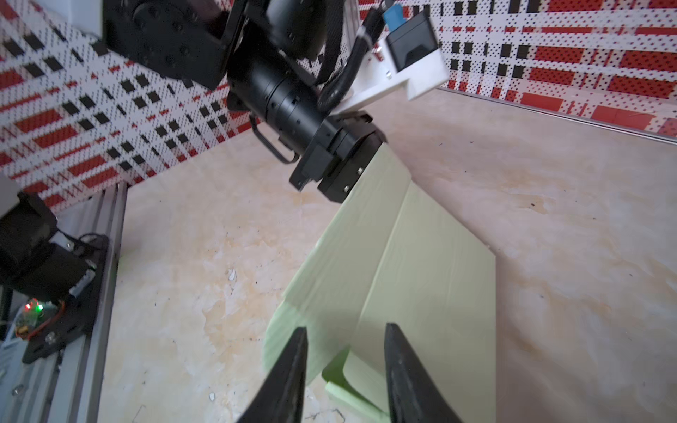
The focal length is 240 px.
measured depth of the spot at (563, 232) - 25.9 centimeters.
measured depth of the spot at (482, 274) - 20.7 centimeters.
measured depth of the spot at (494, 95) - 52.0 centimeters.
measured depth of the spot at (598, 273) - 22.4 centimeters.
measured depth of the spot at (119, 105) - 52.3 centimeters.
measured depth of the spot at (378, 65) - 18.2 centimeters.
